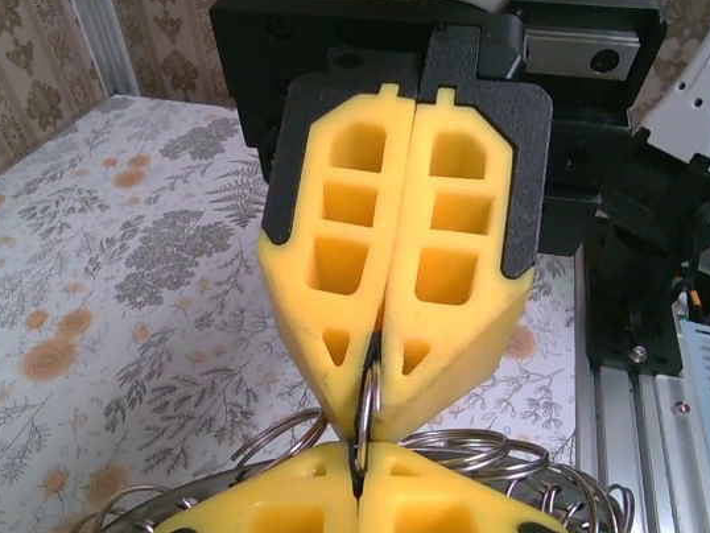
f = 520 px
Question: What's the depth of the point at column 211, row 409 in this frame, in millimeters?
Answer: roughly 396 mm

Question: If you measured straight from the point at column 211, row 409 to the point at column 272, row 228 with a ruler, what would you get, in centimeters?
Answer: roughly 33.7 cm

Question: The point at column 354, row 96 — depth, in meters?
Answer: roughly 0.105 m

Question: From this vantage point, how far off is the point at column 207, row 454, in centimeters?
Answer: roughly 36.9 cm

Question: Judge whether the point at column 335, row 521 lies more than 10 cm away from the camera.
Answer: no

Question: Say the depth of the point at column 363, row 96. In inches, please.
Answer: roughly 4.1 in

